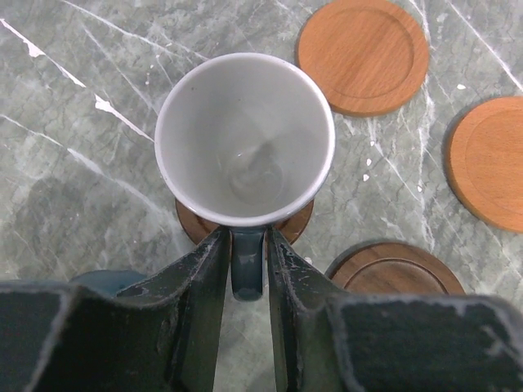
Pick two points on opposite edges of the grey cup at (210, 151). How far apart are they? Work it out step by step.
Real size ≈ 6.6 cm
Edge pixels: (157, 122), (307, 205)
Size in the image = sqrt((307 - 157)^2 + (205 - 122)^2) = 171 px
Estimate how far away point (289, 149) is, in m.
0.155
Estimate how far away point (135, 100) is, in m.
0.228
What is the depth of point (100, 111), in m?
0.228
